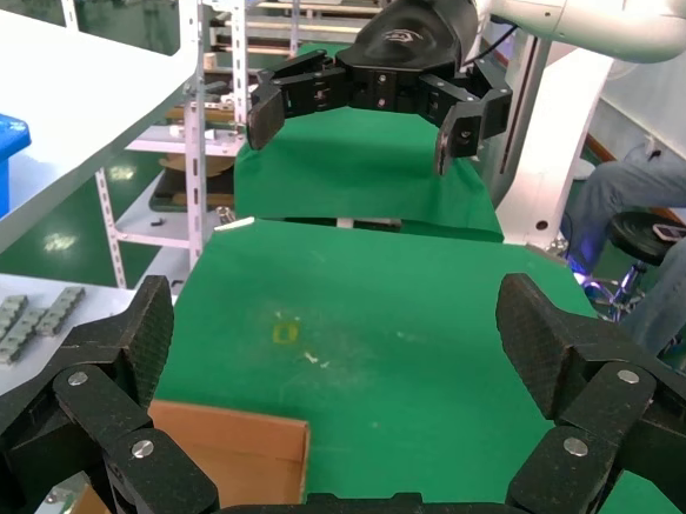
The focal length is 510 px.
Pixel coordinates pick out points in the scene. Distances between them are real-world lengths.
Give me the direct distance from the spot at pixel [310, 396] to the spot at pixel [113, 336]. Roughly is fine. about 0.49 m
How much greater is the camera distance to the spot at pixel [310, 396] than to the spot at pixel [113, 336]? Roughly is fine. about 0.47 m
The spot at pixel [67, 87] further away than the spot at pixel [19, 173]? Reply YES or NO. YES
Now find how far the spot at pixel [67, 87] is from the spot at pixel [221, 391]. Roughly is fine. about 0.38 m
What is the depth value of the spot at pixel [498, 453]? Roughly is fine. about 0.55 m
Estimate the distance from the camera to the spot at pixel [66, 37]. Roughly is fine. about 0.63 m
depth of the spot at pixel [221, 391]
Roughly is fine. about 0.58 m
